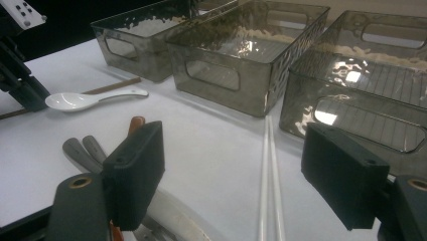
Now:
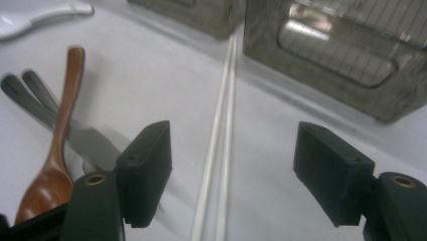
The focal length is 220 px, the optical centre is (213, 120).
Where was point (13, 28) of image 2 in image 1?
[83, 103]
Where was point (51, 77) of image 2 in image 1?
[108, 142]
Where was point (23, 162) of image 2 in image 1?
hidden
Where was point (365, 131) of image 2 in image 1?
hidden
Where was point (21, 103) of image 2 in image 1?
[80, 162]
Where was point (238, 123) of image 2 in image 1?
[284, 186]
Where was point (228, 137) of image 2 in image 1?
[276, 199]
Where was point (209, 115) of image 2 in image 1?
[256, 179]
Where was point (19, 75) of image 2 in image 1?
[80, 140]
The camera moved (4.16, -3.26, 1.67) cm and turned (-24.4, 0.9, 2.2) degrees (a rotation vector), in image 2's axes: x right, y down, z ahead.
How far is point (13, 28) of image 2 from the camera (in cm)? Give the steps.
Match in image 1: (83, 103)
Lens distortion: small
Corrected for the turn = (83, 103) rotated by (24.4, -0.9, -2.2) degrees = (58, 5)
Shift in x = 58 - 13 = 45 px
Pixels from centre = 58 - 213 = -155 px
Depth = (focal length * move right - pixels from centre * move ahead) / shift = (220 * 4.16 - (-155) * 1.67) / 45 = (915.2 - (-258.85)) / 45 = 1174.05 / 45 = 26.1 cm
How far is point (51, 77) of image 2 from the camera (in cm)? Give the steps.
Match in image 1: (108, 142)
Lens distortion: small
Corrected for the turn = (108, 142) rotated by (24.4, -0.9, -2.2) degrees = (98, 50)
Shift in x = 98 - 51 = 47 px
Pixels from centre = 98 - 213 = -115 px
Depth = (focal length * move right - pixels from centre * move ahead) / shift = (220 * 4.16 - (-115) * 1.67) / 47 = (915.2 - (-192.05)) / 47 = 1107.25 / 47 = 23.6 cm
